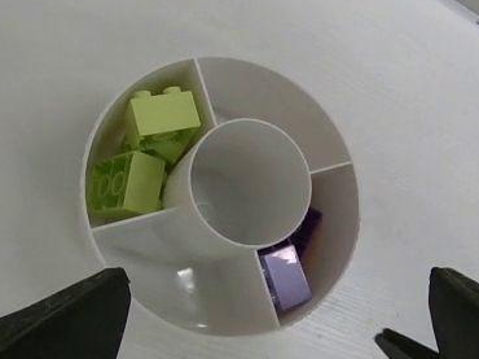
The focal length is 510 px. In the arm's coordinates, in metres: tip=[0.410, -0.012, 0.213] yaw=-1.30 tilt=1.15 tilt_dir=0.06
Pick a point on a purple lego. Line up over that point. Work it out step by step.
Purple lego: at (284, 274)
Spot straight below the gripper: (160, 307)
Offset right in the picture ~ 0.053 m
Offset up in the picture ~ 0.016 m
Picture right, in the arm's axes = (cos(yaw), sin(yaw)) = (cos(-1.30), sin(-1.30)) = (0.267, -0.964)
Picture up, in the arm's axes = (-sin(yaw), cos(yaw)) = (0.964, 0.267)
Move = offset right * picture right + offset up * picture up = 0.053 * (0.267, -0.964) + 0.016 * (0.964, 0.267) = (0.030, -0.047) m
New position = tip + move = (0.410, -0.012) + (0.030, -0.047) = (0.440, -0.059) m
Length of the move = sqrt(0.030**2 + (-0.047)**2) = 0.056 m
Already lined up (within 0.02 m)? 0.056 >= 0.02, so no
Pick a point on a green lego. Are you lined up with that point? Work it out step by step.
Green lego: at (159, 122)
Spot straight below the gripper: (160, 307)
Offset right in the picture ~ -0.019 m
Offset up in the picture ~ 0.087 m
Picture right, in the arm's axes = (cos(yaw), sin(yaw)) = (cos(-1.30), sin(-1.30)) = (0.267, -0.964)
Picture up, in the arm's axes = (-sin(yaw), cos(yaw)) = (0.964, 0.267)
Move = offset right * picture right + offset up * picture up = -0.019 * (0.267, -0.964) + 0.087 * (0.964, 0.267) = (0.079, 0.042) m
New position = tip + move = (0.410, -0.012) + (0.079, 0.042) = (0.489, 0.030) m
Length of the move = sqrt(0.079**2 + 0.042**2) = 0.089 m
Lined up (within 0.02 m)? 0.089 >= 0.02, so no
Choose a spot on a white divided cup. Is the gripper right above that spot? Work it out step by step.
White divided cup: at (241, 187)
Spot straight below the gripper: (160, 307)
Offset right in the picture ~ 0.040 m
Offset up in the picture ~ 0.073 m
Picture right, in the arm's axes = (cos(yaw), sin(yaw)) = (cos(-1.30), sin(-1.30)) = (0.267, -0.964)
Picture up, in the arm's axes = (-sin(yaw), cos(yaw)) = (0.964, 0.267)
Move = offset right * picture right + offset up * picture up = 0.040 * (0.267, -0.964) + 0.073 * (0.964, 0.267) = (0.081, -0.019) m
New position = tip + move = (0.410, -0.012) + (0.081, -0.019) = (0.491, -0.031) m
Length of the move = sqrt(0.081**2 + (-0.019)**2) = 0.083 m
Lined up (within 0.02 m)? 0.083 >= 0.02, so no
